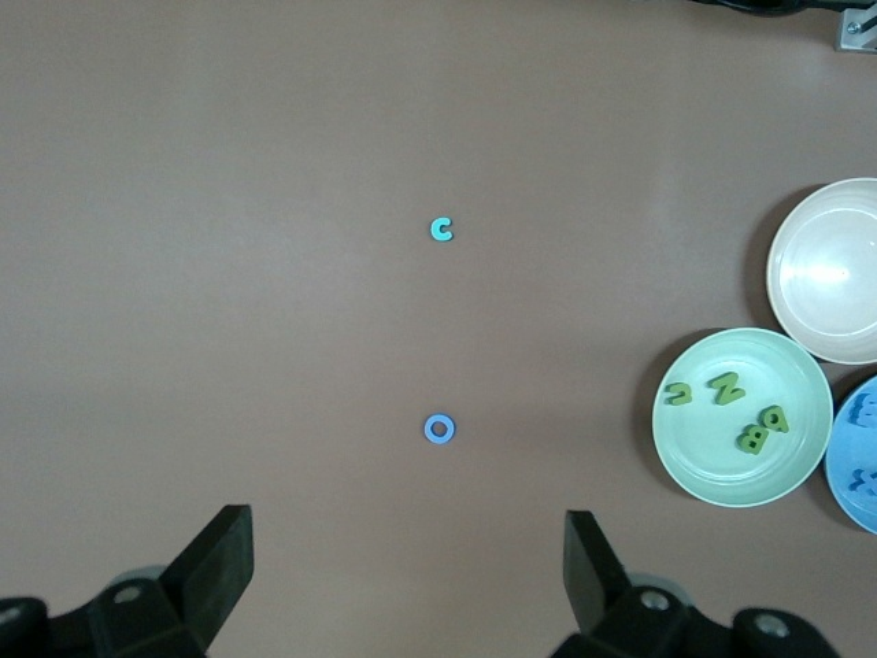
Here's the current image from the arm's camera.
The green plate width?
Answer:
19.7 cm
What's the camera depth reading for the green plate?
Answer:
59.0 cm
